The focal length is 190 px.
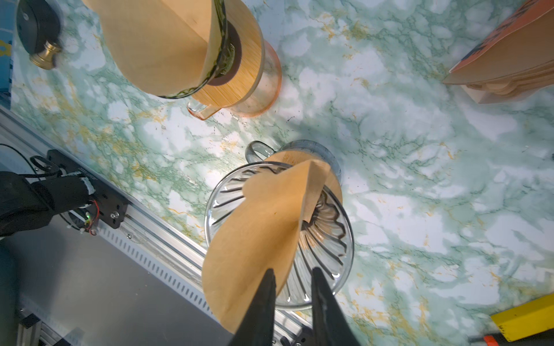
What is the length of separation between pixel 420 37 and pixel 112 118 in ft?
1.686

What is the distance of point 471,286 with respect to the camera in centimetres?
27.9

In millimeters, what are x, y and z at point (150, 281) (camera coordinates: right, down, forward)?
(-312, 232, 419)

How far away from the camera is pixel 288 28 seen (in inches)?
10.50

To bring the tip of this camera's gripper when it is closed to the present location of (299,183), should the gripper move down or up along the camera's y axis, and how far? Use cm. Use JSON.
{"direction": "up", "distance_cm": 4.3}

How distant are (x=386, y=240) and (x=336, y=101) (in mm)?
208

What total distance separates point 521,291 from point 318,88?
38.6 cm

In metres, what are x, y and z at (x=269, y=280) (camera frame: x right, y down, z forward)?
(-0.010, 0.043, 0.080)

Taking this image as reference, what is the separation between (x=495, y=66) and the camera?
0.632 ft

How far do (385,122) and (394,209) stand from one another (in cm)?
11.9

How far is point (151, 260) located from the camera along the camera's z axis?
0.405 metres

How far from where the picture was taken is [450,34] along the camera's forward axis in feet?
0.754

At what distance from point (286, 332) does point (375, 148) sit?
1.130 feet

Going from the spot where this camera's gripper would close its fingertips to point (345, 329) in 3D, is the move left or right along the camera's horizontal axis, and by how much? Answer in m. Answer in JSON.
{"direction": "right", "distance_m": 0.017}

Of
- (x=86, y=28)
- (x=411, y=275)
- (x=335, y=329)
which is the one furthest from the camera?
(x=86, y=28)

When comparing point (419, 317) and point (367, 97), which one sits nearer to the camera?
point (367, 97)

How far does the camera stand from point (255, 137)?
12.08 inches

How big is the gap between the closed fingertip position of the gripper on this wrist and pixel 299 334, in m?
0.349

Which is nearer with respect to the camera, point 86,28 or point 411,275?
point 411,275

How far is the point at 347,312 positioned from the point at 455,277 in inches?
6.80

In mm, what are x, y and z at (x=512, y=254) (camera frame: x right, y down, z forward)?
(295, 110, 260)

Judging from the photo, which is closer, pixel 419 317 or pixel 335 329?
pixel 335 329

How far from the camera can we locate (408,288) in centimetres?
29.9

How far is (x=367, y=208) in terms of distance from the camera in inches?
11.42

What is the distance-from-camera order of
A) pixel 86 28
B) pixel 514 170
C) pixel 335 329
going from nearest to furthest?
1. pixel 335 329
2. pixel 514 170
3. pixel 86 28

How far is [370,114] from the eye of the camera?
0.265 m

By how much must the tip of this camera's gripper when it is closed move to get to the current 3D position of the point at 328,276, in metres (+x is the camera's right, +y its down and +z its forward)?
(0.026, 0.022, 0.043)
